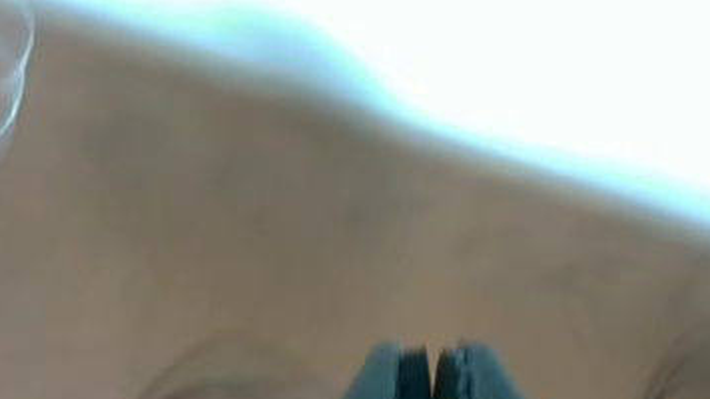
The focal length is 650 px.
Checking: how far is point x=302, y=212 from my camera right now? Roughly 19.6 inches from the viewpoint.
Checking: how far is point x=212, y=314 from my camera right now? Roughly 17.8 inches from the viewpoint.
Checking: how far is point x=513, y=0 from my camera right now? Roughly 17.2 inches from the viewpoint.
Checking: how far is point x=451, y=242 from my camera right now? Roughly 20.8 inches from the viewpoint.
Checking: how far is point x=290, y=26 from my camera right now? Roughly 19.9 inches from the viewpoint.
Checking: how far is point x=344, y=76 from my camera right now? Roughly 21.5 inches from the viewpoint.
